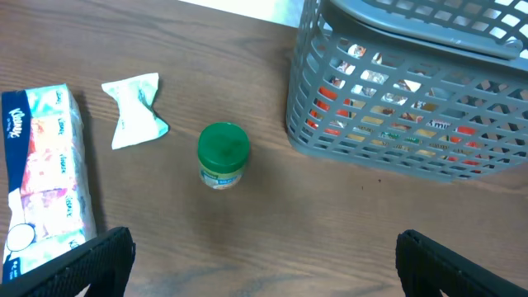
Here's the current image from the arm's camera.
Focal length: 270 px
In which direction, rightward or leftward from the camera, would a sideways sweep of the Kleenex tissue pack bring it into contact with the twisted white-and-green wrapper?
Rightward.
Which side of the Kleenex tissue pack, left or right in the camera view, faces away from the green-lidded jar?
Left.
Would 'it's to the left of the green-lidded jar' be a correct hint for locating the twisted white-and-green wrapper in this photo?
Yes.
If the photo were a map with north at the top, would the twisted white-and-green wrapper be south of the Kleenex tissue pack?
No.
If the photo is revealed on screen with a downward wipe, which of the twisted white-and-green wrapper or the Kleenex tissue pack shows up first?
The twisted white-and-green wrapper.
